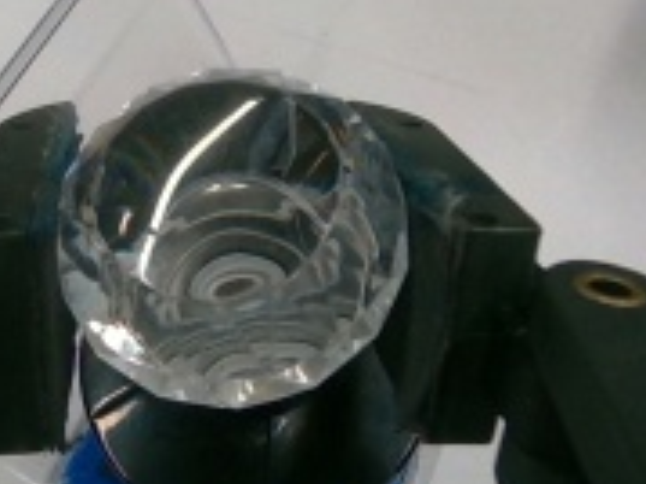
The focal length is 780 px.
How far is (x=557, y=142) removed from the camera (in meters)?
0.280

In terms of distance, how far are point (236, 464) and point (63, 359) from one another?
0.095ft

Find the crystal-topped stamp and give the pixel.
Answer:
(232, 251)

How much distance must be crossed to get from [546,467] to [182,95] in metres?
0.061

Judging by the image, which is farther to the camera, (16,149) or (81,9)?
(81,9)

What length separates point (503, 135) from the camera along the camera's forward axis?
28.1 centimetres

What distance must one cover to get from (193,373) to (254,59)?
0.717ft

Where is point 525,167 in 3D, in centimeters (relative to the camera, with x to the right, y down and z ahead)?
(6.5, -2.5, 27.5)

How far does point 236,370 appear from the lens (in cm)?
9.2

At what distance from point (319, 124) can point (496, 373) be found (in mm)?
37

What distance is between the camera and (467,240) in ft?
0.285

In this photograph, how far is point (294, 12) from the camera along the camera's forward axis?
305mm

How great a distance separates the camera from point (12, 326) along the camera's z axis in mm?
79

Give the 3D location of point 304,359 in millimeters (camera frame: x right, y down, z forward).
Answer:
(-3, 14, 93)

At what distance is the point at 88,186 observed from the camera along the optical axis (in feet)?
0.308

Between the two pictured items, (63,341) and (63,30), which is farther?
(63,30)

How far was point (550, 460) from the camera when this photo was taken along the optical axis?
8.2 cm

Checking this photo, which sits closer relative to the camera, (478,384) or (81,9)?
(478,384)
